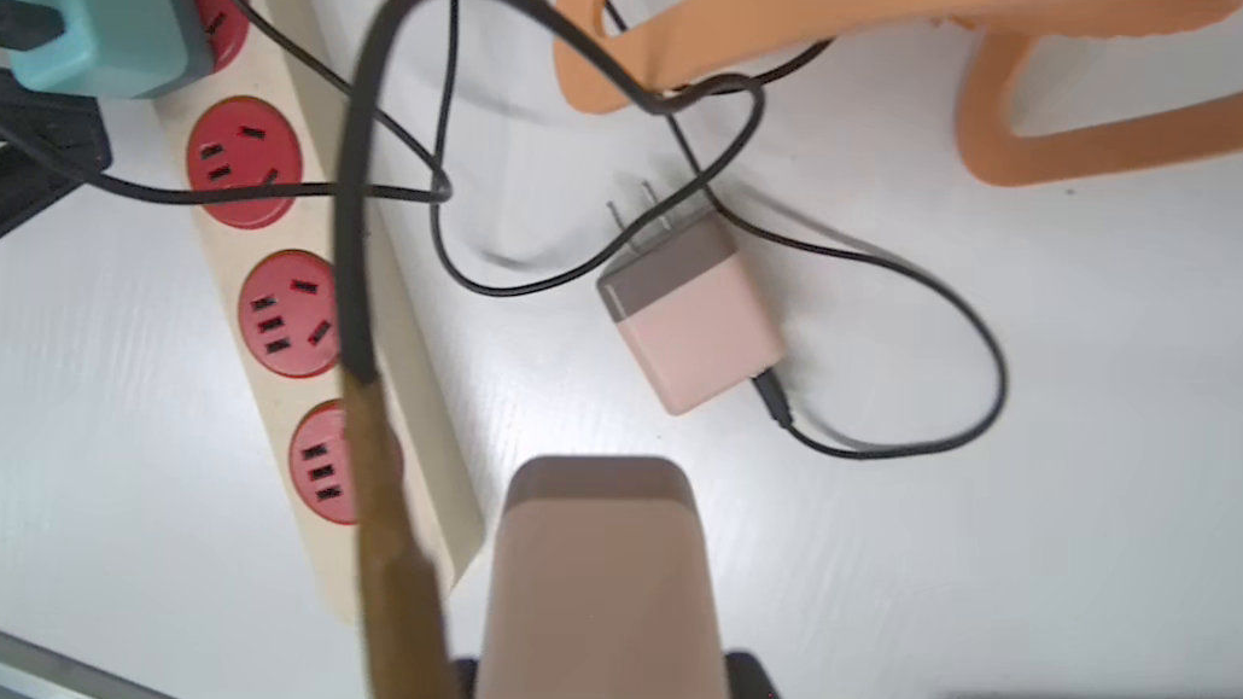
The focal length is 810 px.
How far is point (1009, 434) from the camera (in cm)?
25.1
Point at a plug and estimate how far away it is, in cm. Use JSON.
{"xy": [681, 295], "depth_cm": 23.5}
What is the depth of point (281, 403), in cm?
25.1
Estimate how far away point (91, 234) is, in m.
0.286
